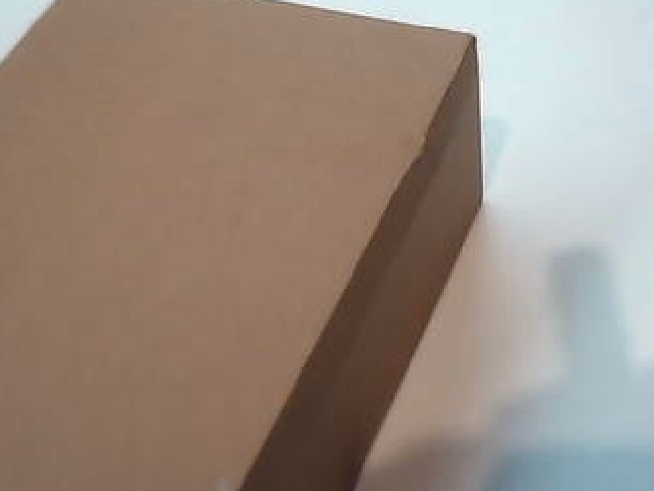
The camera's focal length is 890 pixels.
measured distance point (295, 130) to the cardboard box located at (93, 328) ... 9.0 cm
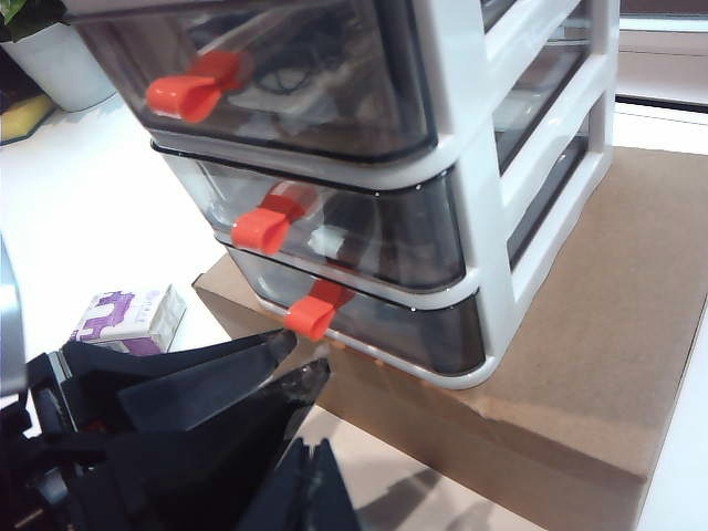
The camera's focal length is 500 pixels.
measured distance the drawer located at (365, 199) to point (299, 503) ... 8.8 cm
